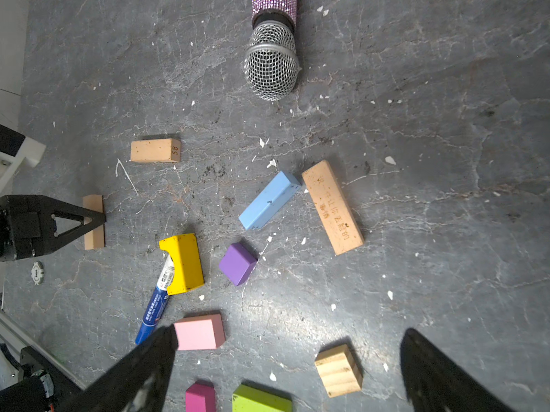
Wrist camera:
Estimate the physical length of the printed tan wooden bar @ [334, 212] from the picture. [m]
0.07 metres
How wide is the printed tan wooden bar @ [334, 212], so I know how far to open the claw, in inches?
1 inch
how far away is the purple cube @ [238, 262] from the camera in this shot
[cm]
23 centimetres
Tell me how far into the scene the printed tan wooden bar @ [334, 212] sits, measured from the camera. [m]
0.20 metres
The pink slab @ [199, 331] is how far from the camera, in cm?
25 centimetres
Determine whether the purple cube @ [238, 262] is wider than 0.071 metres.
no
